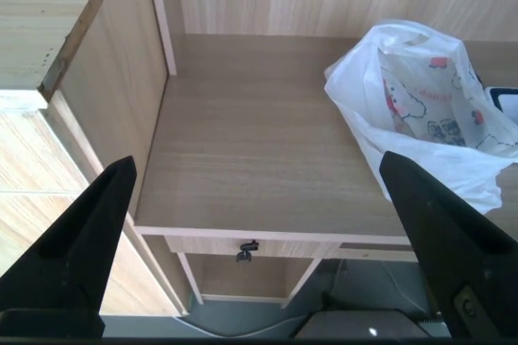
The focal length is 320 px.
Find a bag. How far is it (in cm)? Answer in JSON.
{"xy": [419, 95], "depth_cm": 57.3}
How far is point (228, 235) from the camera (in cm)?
44.8
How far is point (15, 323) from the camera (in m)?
0.065
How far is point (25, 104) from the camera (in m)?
0.232
